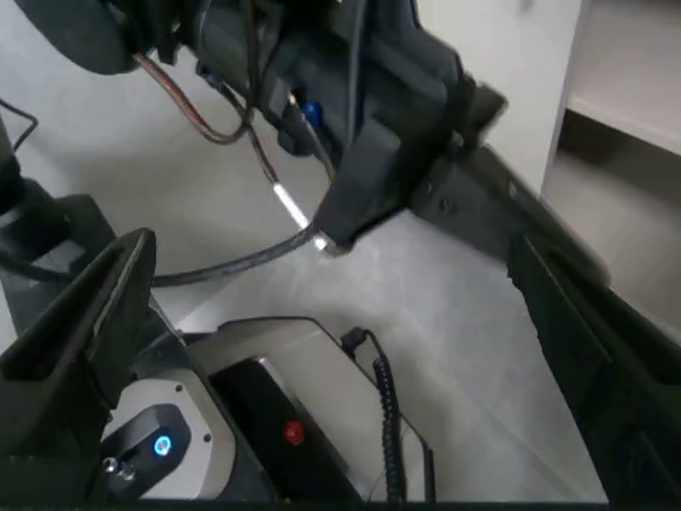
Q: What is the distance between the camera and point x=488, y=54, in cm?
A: 60.3 cm
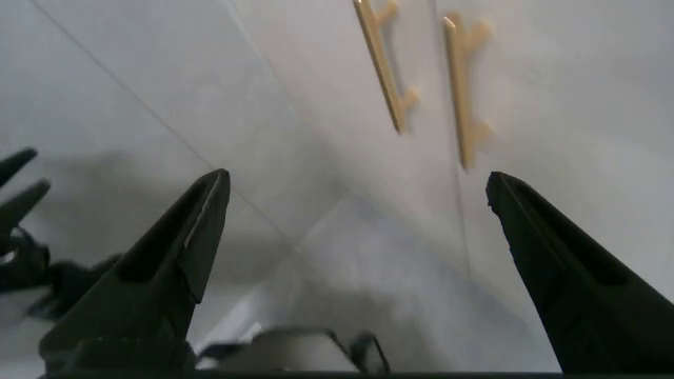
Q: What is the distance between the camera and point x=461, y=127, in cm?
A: 28.6 cm
